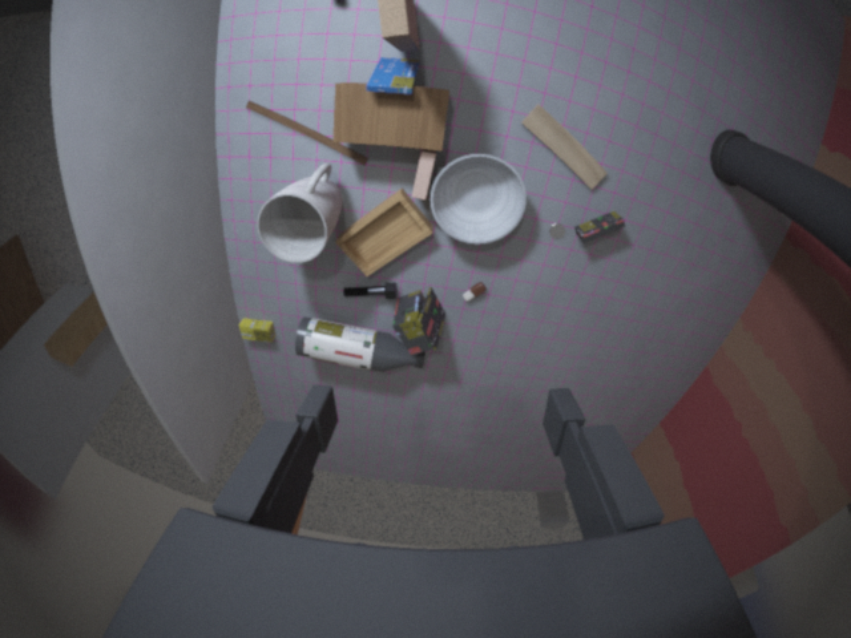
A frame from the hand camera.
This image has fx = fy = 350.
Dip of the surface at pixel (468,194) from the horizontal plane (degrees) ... 0
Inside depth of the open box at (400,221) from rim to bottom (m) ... 0.017
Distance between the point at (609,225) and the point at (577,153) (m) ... 0.108
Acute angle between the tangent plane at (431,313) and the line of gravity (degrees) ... 11
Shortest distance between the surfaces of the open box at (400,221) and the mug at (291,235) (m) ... 0.020
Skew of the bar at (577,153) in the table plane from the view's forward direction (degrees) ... 57
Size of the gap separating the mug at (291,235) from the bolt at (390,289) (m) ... 0.105
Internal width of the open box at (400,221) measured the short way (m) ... 0.055
